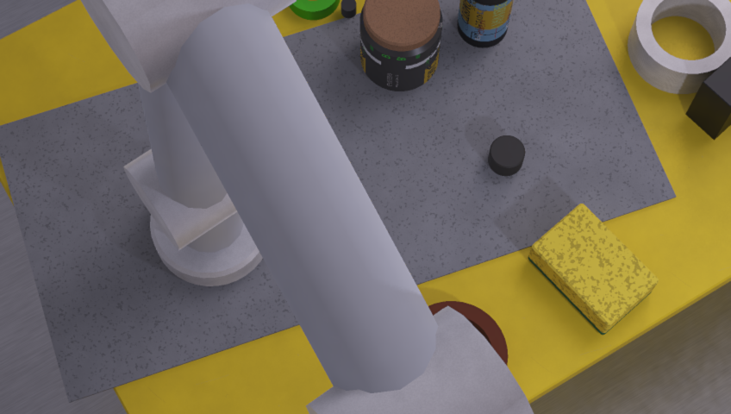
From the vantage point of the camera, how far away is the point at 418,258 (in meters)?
1.33

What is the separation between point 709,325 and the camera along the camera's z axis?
2.18m

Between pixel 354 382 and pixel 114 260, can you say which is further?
pixel 114 260

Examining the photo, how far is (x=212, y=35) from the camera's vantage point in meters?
0.70

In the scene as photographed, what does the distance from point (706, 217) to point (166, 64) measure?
783mm

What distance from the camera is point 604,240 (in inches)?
51.14

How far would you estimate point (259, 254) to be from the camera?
1306mm

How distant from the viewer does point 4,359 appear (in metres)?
2.16

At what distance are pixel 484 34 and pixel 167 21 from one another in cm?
72.9

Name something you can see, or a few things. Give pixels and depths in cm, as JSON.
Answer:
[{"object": "cap", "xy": [348, 8], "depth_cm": 141.0}]

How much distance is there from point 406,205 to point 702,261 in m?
0.30

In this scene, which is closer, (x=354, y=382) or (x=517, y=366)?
(x=354, y=382)

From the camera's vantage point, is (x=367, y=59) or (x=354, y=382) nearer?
(x=354, y=382)

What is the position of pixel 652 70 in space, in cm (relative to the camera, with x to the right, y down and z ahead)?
(29.2, -13.9, 137.4)

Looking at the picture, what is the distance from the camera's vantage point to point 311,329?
732 mm

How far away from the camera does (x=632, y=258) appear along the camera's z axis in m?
1.29

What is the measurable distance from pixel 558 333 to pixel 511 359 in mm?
53

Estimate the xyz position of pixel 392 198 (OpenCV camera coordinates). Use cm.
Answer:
(2.7, -0.8, 135.4)
